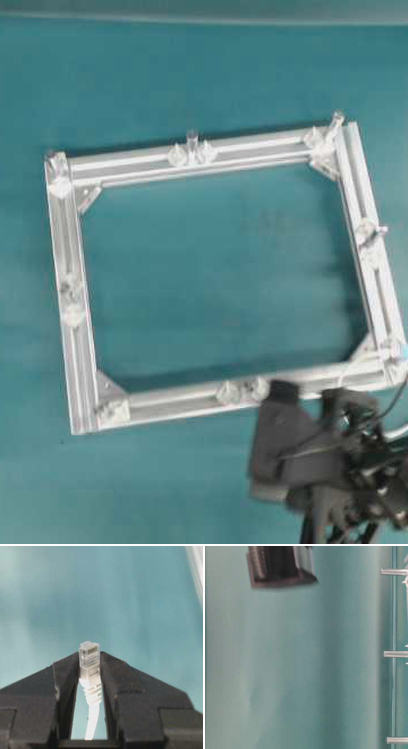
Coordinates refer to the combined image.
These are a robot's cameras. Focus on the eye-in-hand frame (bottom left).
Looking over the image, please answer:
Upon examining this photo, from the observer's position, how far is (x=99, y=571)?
23.3 cm

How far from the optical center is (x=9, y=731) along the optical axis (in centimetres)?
6.9

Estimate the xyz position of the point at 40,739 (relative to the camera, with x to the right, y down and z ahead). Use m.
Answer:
(-0.015, 0.023, 0.068)

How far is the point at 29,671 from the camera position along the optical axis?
251 millimetres

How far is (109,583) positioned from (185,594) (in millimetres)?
63

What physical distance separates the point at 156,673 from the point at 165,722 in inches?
6.58

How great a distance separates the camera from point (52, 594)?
0.784ft

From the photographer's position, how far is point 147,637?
23.6 cm

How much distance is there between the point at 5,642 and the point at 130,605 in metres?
0.118

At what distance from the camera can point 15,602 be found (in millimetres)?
244

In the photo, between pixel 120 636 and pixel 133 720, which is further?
pixel 120 636

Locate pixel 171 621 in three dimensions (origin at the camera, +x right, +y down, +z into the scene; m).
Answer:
(0.058, -0.022, 0.231)

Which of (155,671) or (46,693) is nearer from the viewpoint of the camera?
(46,693)

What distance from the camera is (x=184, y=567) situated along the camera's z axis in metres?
0.225

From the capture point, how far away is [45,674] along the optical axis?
10.4 centimetres
